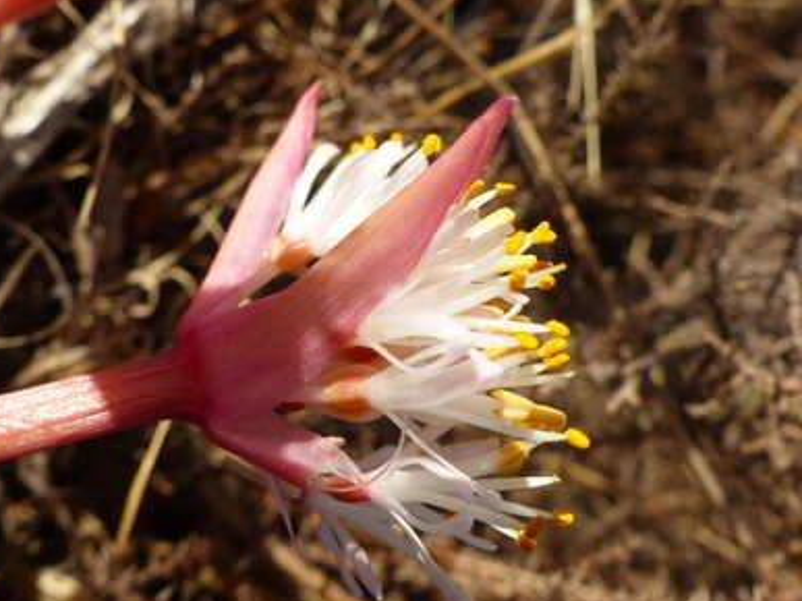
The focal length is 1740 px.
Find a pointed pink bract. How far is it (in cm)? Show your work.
Location: (258, 216)
Opposite edges: (185, 330), (320, 92)
Size in pixels = √((320 − 185)² + (330 − 92)²) = 274 px
Actual size ≈ 2.1 cm
Depth = focal length × actual size / size in pixels = 1740 × 2.1 / 274 = 13.3 cm
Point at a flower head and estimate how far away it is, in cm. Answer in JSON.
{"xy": [388, 340], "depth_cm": 12.3}
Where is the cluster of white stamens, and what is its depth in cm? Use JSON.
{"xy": [434, 367], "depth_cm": 11.9}
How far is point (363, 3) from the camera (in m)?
0.193
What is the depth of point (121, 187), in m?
0.176
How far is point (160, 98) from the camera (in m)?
0.179
